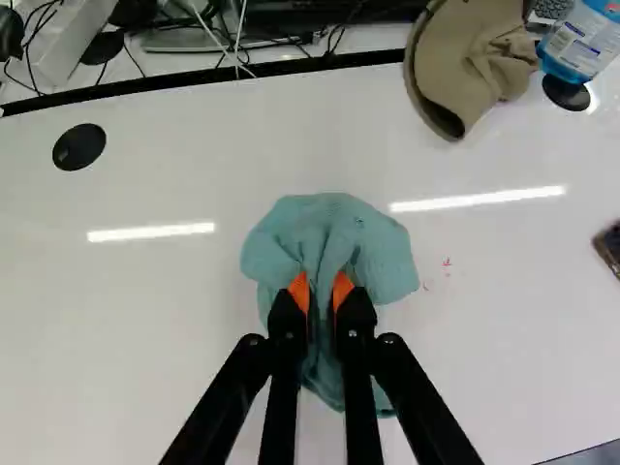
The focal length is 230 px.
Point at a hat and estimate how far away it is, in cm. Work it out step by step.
Position in the image: (475, 53)
Edges: (403, 70), (536, 70)
Apparent size = 536 − 403 = 133 px
Real size ≈ 20.1 cm
Depth = focal length × real size ÷ apparent size = 230 × 20.1 ÷ 133 = 34.8 cm
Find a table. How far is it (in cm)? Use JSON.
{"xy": [127, 339], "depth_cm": 28.0}
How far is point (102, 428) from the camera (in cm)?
25.3
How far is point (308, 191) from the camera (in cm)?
33.6
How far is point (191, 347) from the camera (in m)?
0.279
